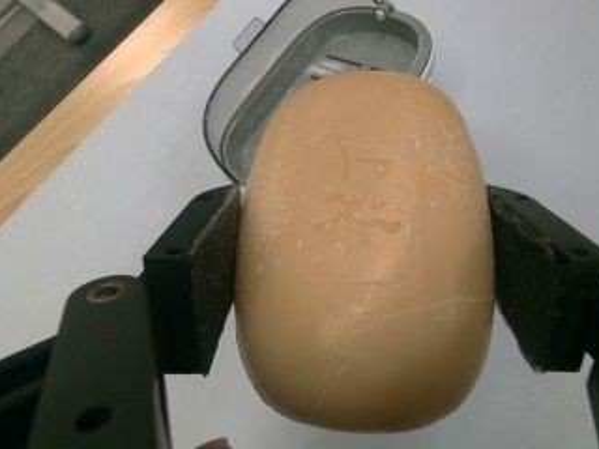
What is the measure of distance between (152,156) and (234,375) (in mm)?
149

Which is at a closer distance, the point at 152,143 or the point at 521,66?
the point at 521,66

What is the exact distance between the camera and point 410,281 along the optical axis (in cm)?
7.9

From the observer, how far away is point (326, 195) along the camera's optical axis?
8.8cm

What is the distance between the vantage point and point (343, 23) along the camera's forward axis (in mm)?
229

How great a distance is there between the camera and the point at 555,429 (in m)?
0.182

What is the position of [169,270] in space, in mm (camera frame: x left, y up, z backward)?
(23, -8, -75)

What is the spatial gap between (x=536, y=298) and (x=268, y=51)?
0.618 feet

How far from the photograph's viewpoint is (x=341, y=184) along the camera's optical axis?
8.8 centimetres

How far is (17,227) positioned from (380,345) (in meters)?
0.281

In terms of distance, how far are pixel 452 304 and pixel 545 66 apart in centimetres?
22.5

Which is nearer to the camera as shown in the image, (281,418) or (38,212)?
(281,418)

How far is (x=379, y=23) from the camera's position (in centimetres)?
21.7

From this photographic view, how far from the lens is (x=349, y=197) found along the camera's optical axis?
8.7cm

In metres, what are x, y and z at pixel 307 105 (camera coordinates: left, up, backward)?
(-0.002, 0.030, -0.103)

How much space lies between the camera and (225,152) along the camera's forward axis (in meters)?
0.215

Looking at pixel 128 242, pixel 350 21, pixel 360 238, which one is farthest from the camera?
pixel 128 242

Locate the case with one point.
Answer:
[311, 72]
